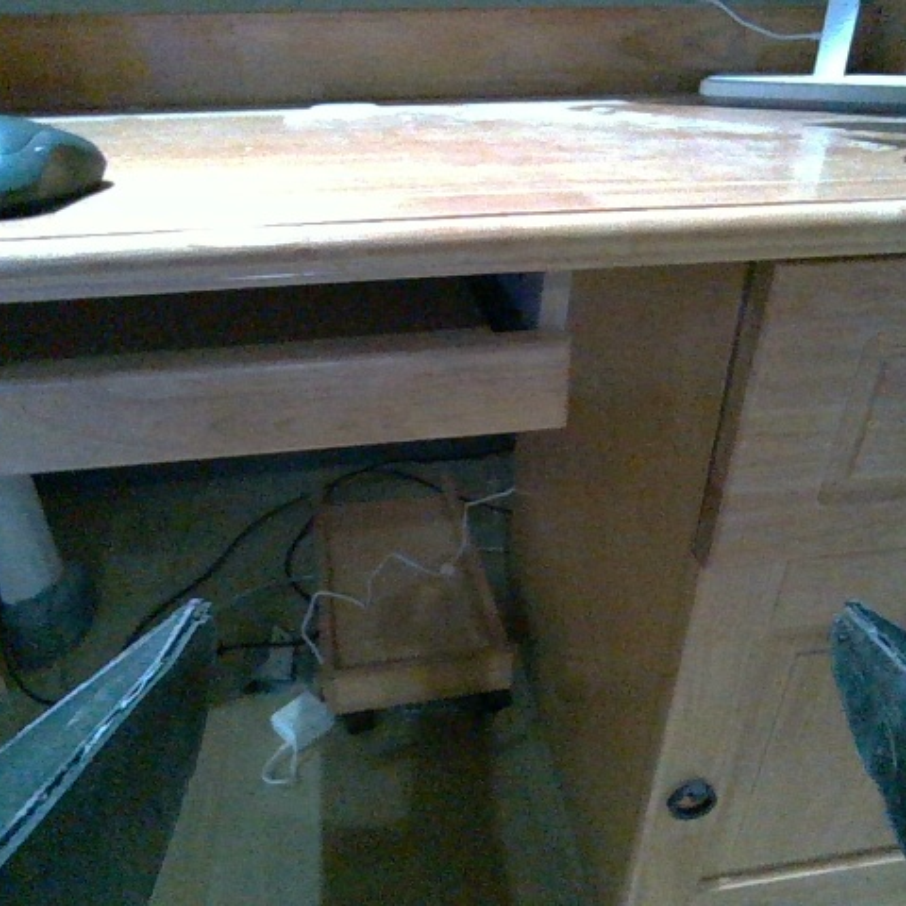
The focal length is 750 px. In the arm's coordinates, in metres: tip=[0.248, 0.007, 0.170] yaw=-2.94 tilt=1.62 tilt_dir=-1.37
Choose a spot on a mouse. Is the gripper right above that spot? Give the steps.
Mouse: pixel (8, 163)
Going straight down, the gripper lands at: (514, 683)
Gap right in the picture ≈ -0.203 m
Gap up in the picture ≈ 0.267 m
Picture right, in the arm's axes = (cos(yaw), sin(yaw)) = (cos(-2.94), sin(-2.94)) = (-0.980, -0.200)
Picture up, in the arm's axes = (-sin(yaw), cos(yaw)) = (0.200, -0.980)
Move = gap right · picture right + gap up · picture up = -0.203 · (-0.980, -0.200) + 0.267 · (0.200, -0.980) = (0.252, -0.221) m
New position = tip + move = (0.248, 0.007) + (0.252, -0.221) = (0.500, -0.214) m
Distance to move = √(0.252² + (-0.221)²) = 0.335 m
Lined up (within 0.02 m)? 0.335 ≥ 0.02, so no
